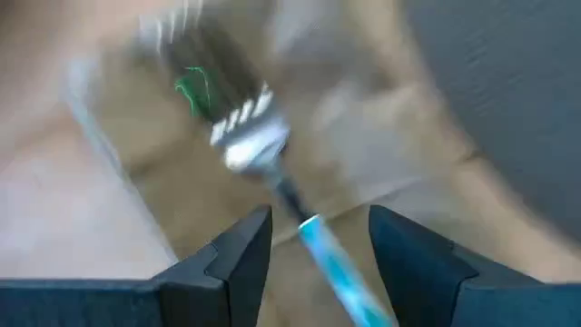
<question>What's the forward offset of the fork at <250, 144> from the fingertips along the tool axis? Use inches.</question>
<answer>1.1</answer>
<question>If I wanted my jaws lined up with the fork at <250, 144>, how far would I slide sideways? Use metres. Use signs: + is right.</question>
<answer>-0.029</answer>
